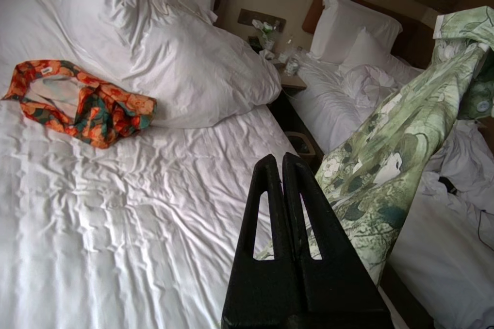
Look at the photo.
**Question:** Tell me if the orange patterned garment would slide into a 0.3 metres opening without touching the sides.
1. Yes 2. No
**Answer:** 1.

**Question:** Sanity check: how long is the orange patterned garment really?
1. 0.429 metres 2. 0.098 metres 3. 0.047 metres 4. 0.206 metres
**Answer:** 1.

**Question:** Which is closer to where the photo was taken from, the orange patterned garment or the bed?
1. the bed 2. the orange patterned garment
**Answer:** 1.

